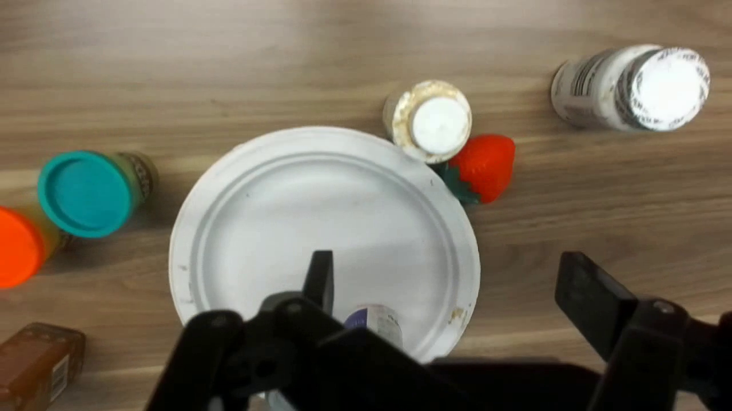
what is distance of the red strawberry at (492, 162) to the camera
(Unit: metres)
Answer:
0.257
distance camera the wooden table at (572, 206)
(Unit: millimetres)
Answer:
311
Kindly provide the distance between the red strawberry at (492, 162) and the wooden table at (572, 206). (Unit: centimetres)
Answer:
9.6
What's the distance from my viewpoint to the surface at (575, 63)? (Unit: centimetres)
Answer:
26.7
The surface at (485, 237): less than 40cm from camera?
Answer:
yes
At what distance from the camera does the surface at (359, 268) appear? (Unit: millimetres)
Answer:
316
